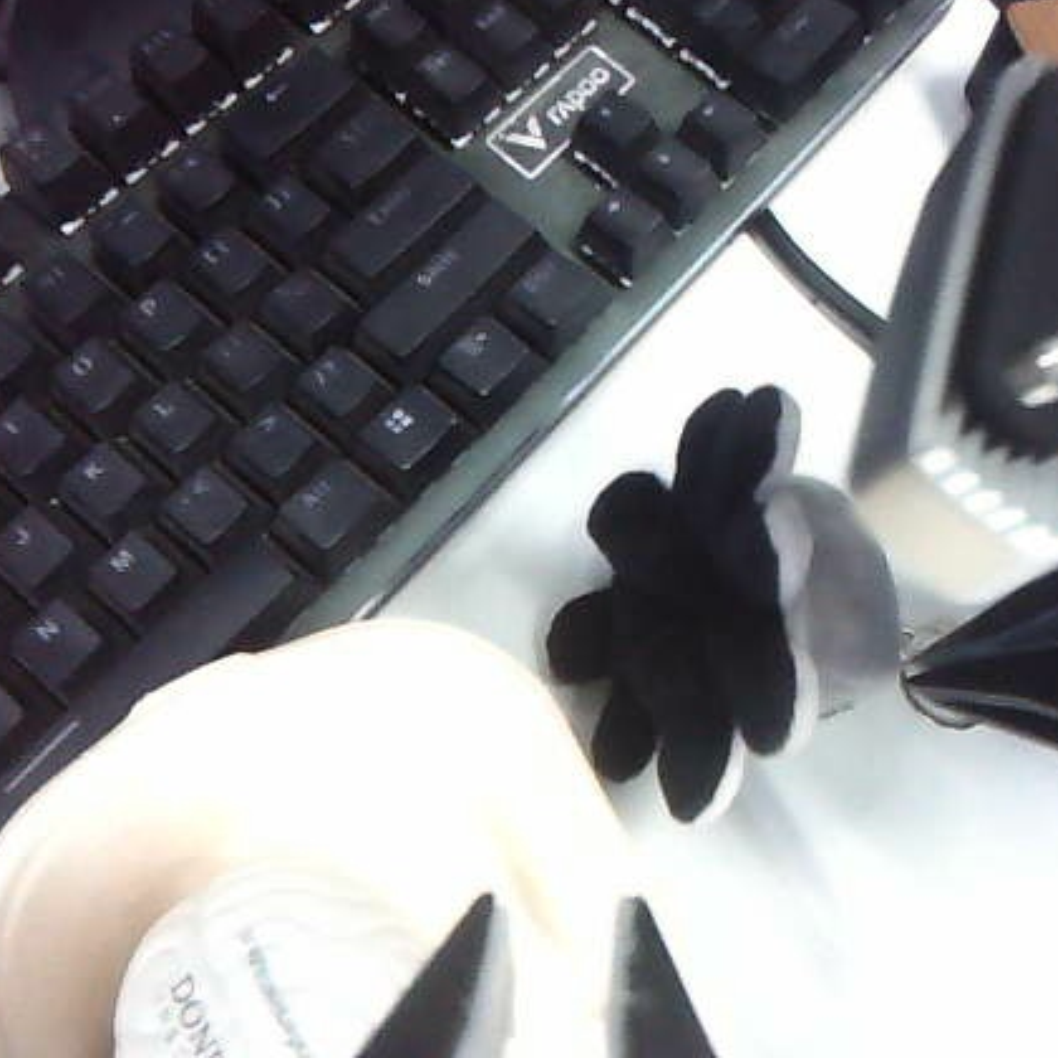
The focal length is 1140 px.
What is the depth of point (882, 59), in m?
0.313
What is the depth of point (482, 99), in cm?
28.6
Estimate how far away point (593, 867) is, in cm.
21.8
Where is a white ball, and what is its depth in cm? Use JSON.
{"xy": [280, 958], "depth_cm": 20.1}
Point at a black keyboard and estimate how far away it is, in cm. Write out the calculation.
Position in the image: (313, 263)
Edge pixels: (30, 129), (439, 540)
Size in the image = sqrt((439 - 30)^2 + (540 - 129)^2) = 580 px
True size: about 13.2 cm
Distance = focal length * true size / size in the image = 1140 * 13.2 / 580 = 25.9 cm
